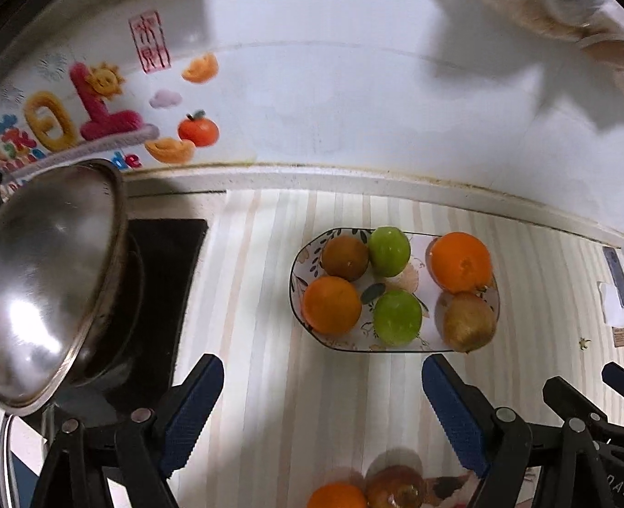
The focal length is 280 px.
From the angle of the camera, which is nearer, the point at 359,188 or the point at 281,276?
the point at 281,276

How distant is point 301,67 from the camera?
261 mm

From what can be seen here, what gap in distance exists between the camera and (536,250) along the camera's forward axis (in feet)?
1.272

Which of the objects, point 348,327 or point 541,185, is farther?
point 541,185

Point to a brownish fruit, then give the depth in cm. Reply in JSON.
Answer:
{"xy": [396, 491], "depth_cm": 18.9}

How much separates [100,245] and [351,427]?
323 millimetres

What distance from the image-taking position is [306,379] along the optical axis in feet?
0.977

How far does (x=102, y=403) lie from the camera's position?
10.30 inches

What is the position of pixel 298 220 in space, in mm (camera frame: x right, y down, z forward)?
(-19, -48, 404)

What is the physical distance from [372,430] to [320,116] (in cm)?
37.9

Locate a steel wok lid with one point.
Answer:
(40, 279)

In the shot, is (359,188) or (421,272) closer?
(421,272)

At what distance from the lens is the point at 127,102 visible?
281 mm

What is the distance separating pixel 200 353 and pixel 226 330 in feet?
0.145

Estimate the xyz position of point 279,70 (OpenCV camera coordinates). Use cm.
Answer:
(-3.8, -20.6, 26.4)

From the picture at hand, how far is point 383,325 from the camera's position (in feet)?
0.927

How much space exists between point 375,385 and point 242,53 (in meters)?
0.405

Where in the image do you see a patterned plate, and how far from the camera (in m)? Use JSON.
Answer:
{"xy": [298, 265], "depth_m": 0.339}

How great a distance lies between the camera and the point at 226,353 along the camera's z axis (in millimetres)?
311

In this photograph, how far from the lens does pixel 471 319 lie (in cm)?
25.5

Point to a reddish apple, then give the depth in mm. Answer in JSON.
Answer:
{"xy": [467, 321], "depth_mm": 255}
